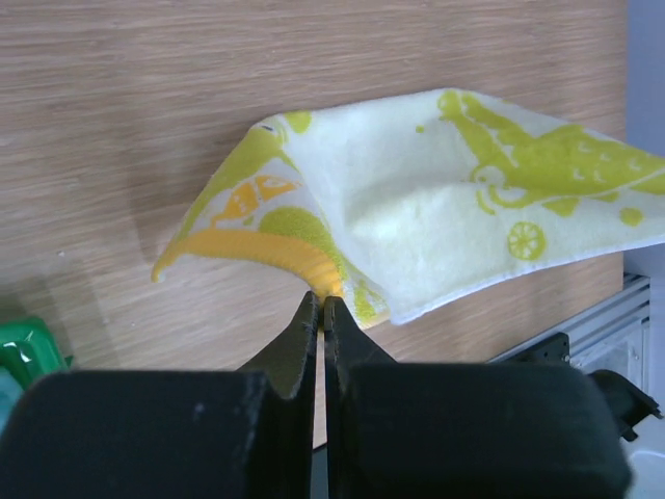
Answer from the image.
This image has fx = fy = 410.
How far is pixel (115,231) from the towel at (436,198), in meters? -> Roughly 0.272 m.
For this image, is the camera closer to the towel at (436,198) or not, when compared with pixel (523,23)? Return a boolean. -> True
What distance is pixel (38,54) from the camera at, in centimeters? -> Roughly 27.9 cm.
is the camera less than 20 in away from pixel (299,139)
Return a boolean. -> True
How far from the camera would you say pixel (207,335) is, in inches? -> Roughly 14.3 in.
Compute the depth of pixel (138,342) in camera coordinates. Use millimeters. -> Roughly 339 mm.
